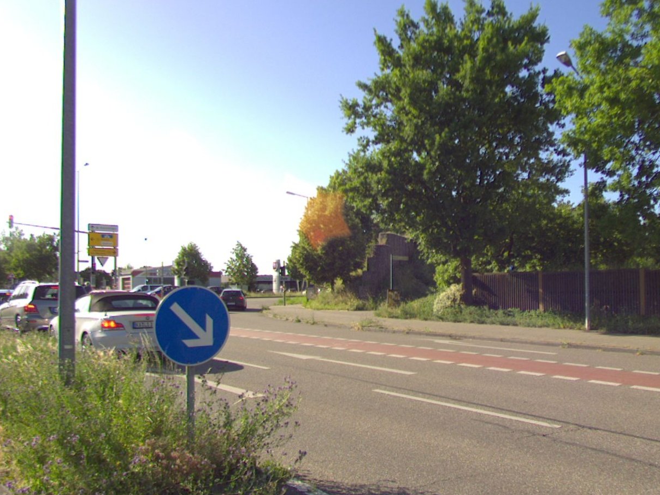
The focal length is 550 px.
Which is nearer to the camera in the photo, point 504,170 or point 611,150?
point 611,150

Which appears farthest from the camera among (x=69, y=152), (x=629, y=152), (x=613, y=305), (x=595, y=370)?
(x=613, y=305)

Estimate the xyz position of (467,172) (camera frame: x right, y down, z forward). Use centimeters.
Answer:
(503, -267, 1955)

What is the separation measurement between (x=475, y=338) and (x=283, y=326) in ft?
32.1

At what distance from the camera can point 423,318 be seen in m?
22.7

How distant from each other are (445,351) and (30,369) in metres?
9.03

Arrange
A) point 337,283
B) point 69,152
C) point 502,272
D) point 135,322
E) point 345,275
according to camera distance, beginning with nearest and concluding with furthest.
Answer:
point 69,152 < point 135,322 < point 502,272 < point 345,275 < point 337,283

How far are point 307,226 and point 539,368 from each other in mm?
27721

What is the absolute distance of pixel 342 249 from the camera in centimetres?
3794

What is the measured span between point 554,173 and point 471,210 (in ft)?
19.4

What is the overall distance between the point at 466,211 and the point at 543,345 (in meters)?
7.49

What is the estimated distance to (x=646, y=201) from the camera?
1578cm

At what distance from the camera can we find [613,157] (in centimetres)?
1488

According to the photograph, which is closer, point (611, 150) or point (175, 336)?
point (175, 336)

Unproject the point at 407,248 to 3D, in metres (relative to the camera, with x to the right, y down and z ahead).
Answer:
(6.51, 0.09, 44.95)

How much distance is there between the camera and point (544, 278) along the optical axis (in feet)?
69.4

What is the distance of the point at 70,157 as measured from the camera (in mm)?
5581

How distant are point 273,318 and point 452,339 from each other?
1466 centimetres

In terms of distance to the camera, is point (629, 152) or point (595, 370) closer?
point (595, 370)

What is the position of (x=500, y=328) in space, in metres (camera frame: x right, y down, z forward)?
(6.02, 2.76, 18.56)

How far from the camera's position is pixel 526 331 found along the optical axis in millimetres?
17118

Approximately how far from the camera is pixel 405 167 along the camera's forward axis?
2060cm

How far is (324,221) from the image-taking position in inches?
1452
